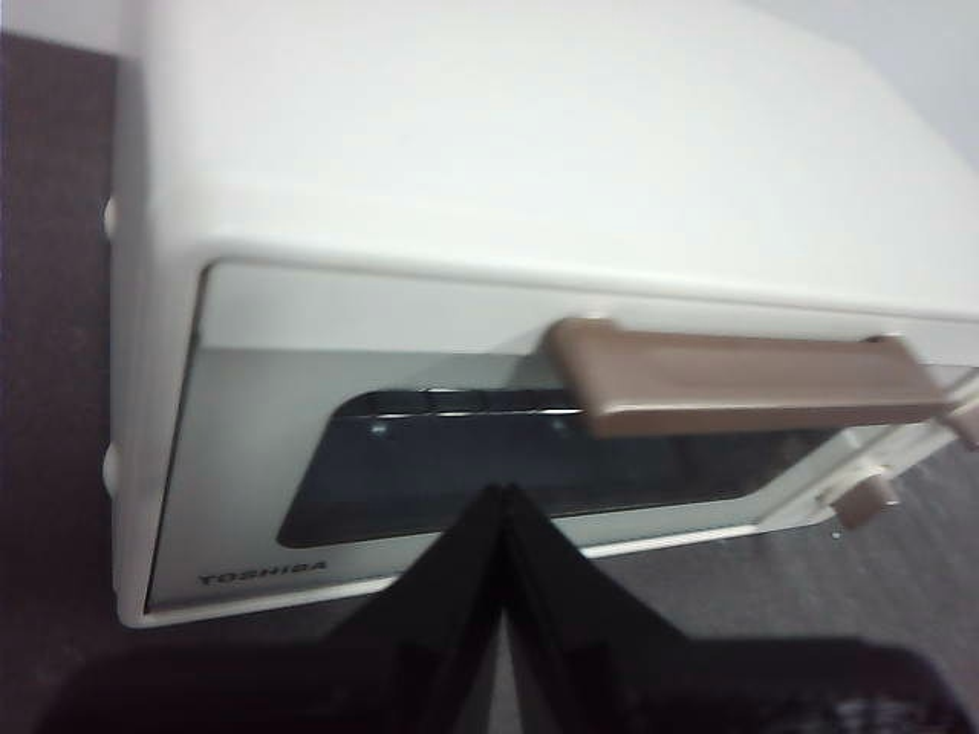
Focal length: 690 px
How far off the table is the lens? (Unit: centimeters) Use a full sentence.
The lens's height over the table is 29.2 cm.
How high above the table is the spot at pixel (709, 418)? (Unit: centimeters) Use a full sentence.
Relative to the table, the height of the spot at pixel (709, 418) is 19.4 cm.
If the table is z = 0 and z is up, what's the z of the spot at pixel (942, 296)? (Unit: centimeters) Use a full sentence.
Relative to the table, the height of the spot at pixel (942, 296) is 21.1 cm.
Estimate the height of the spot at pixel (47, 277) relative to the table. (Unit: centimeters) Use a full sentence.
Measured up from the table, the spot at pixel (47, 277) is at 0.0 cm.
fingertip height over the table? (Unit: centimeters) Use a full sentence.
To bring its tips level with the table, the hand must descend 19.0 cm.
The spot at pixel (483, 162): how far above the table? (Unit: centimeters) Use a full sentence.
The spot at pixel (483, 162) is 21.1 cm above the table.
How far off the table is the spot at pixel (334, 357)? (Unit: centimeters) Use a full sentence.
Relative to the table, the height of the spot at pixel (334, 357) is 17.9 cm.
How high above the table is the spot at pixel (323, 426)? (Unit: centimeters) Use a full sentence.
The spot at pixel (323, 426) is 15.0 cm above the table.
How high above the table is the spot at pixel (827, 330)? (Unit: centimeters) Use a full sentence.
Relative to the table, the height of the spot at pixel (827, 330) is 19.8 cm.
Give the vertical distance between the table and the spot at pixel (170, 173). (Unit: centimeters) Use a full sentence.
Relative to the table, the height of the spot at pixel (170, 173) is 21.0 cm.
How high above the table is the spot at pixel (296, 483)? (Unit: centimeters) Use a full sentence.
Measured up from the table, the spot at pixel (296, 483) is at 11.9 cm.
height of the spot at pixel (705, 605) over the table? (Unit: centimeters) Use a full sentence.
Relative to the table, the height of the spot at pixel (705, 605) is 0.0 cm.
